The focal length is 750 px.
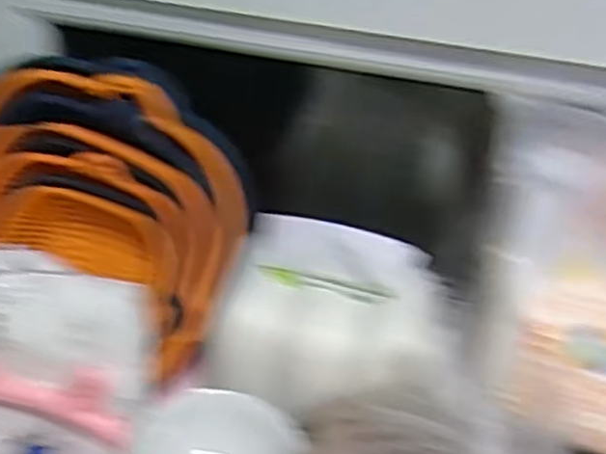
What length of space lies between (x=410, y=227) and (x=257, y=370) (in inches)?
9.23

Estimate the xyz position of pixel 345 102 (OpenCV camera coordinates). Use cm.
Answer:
(3.9, -11.9, 74.2)

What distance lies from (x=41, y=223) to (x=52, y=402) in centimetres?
14.7

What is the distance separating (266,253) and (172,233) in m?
0.079

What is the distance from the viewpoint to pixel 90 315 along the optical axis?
0.520 meters

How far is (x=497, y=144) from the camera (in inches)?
21.37

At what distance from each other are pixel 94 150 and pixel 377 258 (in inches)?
9.15

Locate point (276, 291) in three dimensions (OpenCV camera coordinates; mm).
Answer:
(-22, 51, 589)

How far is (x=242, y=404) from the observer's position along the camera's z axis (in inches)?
21.76

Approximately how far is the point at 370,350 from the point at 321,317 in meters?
0.044

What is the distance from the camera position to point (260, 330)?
586 millimetres

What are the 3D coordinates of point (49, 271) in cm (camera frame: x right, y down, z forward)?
(-17.9, 3.1, 51.6)

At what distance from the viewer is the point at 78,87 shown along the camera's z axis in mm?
562

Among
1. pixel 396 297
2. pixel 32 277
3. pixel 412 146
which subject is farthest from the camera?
pixel 412 146

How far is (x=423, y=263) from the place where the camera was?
23.41 inches

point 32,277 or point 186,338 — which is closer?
point 32,277

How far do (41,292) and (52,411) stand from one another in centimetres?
10.6

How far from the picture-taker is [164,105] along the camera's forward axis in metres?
0.552

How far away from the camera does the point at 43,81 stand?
566 mm

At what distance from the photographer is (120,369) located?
0.534m

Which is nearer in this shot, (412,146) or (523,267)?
(523,267)

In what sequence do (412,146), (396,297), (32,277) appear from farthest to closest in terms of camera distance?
1. (412,146)
2. (396,297)
3. (32,277)

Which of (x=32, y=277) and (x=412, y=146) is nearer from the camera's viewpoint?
(x=32, y=277)
